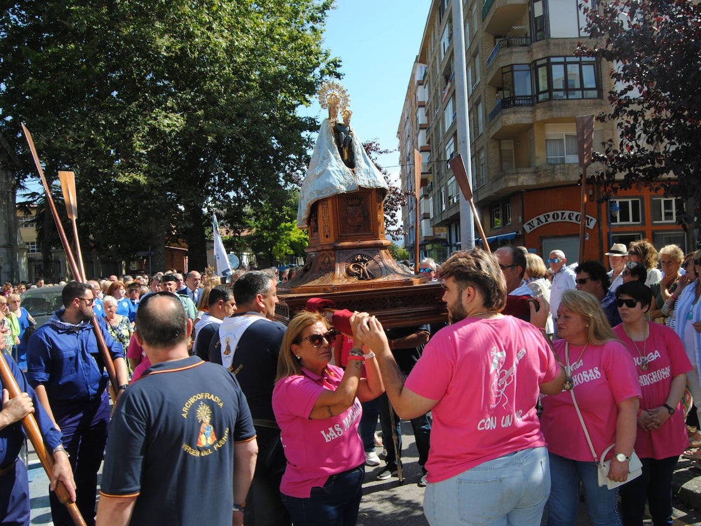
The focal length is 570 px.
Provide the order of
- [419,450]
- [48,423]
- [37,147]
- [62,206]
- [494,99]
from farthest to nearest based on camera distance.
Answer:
[494,99], [62,206], [37,147], [419,450], [48,423]

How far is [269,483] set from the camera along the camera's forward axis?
3317mm

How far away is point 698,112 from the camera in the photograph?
413 cm

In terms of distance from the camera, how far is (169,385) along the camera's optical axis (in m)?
2.24

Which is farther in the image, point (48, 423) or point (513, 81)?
point (513, 81)

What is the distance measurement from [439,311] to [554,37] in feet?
75.3

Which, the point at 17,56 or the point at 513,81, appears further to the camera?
the point at 513,81

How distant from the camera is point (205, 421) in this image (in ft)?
7.61

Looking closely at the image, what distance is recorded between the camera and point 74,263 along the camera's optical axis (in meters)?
4.99

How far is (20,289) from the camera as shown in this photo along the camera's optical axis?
15783 millimetres

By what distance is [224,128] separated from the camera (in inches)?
719

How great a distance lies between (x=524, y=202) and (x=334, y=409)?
77.5 feet

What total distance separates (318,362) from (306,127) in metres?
20.8

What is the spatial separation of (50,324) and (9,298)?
6.32 metres

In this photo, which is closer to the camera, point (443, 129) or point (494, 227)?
point (494, 227)

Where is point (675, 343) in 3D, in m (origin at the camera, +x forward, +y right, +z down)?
(3.55, 2.04, 0.51)

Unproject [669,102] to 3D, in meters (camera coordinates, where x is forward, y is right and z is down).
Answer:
(4.61, 2.60, -1.31)

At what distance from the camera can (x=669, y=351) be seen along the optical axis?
354 centimetres

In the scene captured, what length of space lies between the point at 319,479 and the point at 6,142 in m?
21.5

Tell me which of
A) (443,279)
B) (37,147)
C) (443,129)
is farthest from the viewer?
(443,129)

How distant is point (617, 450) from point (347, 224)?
8.77 ft

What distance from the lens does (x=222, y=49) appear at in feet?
61.9

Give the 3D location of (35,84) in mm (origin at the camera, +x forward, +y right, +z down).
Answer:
(16980, -9390, -5329)
